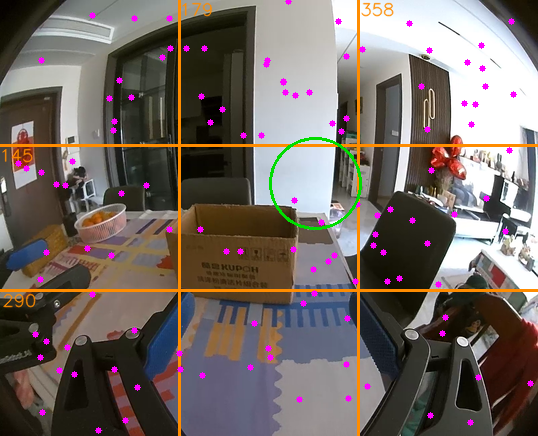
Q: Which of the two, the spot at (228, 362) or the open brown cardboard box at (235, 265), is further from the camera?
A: The open brown cardboard box at (235, 265)
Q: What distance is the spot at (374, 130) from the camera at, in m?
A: About 2.939 meters
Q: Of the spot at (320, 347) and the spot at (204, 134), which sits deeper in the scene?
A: The spot at (204, 134)
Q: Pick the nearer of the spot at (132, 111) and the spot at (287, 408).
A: The spot at (287, 408)
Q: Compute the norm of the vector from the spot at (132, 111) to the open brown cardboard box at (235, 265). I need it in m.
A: About 2.058 meters
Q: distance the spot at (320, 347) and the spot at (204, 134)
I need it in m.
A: About 3.758 meters
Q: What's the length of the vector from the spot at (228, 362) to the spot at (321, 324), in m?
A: About 0.175 meters
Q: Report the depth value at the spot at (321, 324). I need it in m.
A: About 0.341 meters
